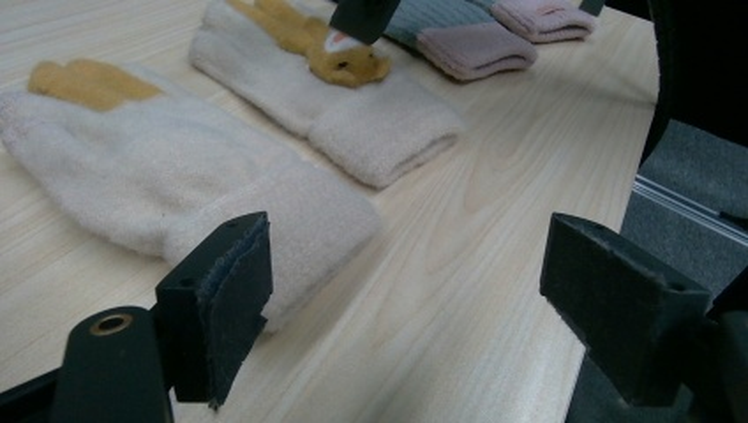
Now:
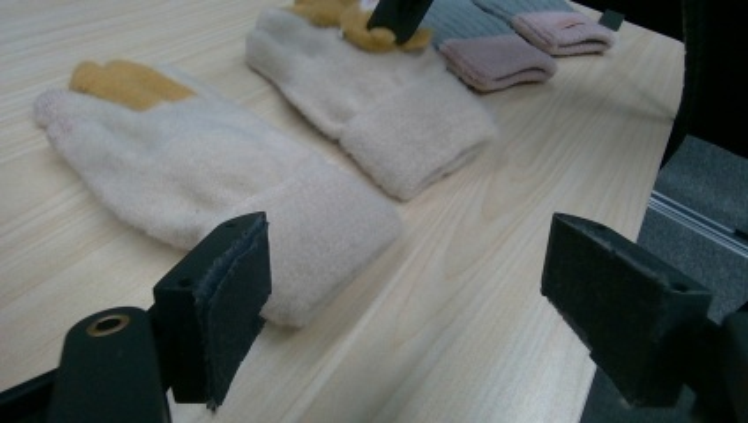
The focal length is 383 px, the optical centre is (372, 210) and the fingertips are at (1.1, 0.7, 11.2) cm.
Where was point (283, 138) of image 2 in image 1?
[255, 135]
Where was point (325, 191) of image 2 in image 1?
[299, 188]
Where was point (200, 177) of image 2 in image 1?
[165, 178]
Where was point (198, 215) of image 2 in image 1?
[164, 219]
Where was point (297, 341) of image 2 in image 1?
[272, 346]
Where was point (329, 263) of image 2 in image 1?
[302, 264]
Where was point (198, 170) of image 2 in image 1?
[163, 171]
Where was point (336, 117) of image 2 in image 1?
[303, 114]
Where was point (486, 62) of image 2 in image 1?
[464, 51]
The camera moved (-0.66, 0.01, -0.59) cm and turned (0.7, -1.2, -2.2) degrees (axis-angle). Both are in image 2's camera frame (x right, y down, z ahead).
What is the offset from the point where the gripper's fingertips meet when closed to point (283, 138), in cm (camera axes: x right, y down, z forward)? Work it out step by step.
In image 1: (255, 135)
Lens distortion: small
Without the rotation = (255, 135) rotated by (-0.7, 1.2, 2.2) degrees = (267, 136)
Shift in x = 267 - 283 = -16 px
Pixels from centre = 267 - 372 = -105 px
Depth = (focal length × move right - pixels from centre × move ahead) / shift = (383 × (-0.66) - (-105) × (-0.59)) / (-16) = (-252.78 - 61.95) / (-16) = -314.73 / (-16) = 19.7 cm
Right of the camera = (x - centre x) × depth / focal length = (283 - 372) × 19.7 / 383 = -4.6 cm
Down from the camera = (y - centre y) × depth / focal length = (138 - 210) × 19.7 / 383 = -3.7 cm
Offset = (right, down, depth) - fingertips = (-4.6, -3.7, 19.7) - (1.1, 0.7, 11.2) = (-5.7, -4.4, 8.5) cm
Between the fingers? no
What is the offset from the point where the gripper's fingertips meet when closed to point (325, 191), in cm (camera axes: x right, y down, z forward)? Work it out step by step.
In image 1: (299, 188)
Lens distortion: small
Without the rotation = (299, 188) rotated by (-0.7, 1.2, 2.2) degrees = (308, 190)
Shift in x = 308 - 325 = -17 px
Pixels from centre = 308 - 372 = -64 px
Depth = (focal length × move right - pixels from centre × move ahead) / shift = (383 × (-0.66) - (-64) × (-0.59)) / (-17) = (-252.78 - 37.76) / (-17) = -290.54 / (-17) = 17.1 cm
Right of the camera = (x - centre x) × depth / focal length = (325 - 372) × 17.1 / 383 = -2.1 cm
Down from the camera = (y - centre y) × depth / focal length = (191 - 210) × 17.1 / 383 = -0.8 cm
Offset = (right, down, depth) - fingertips = (-2.1, -0.8, 17.1) - (1.1, 0.7, 11.2) = (-3.2, -1.5, 5.9) cm
Between the fingers? no
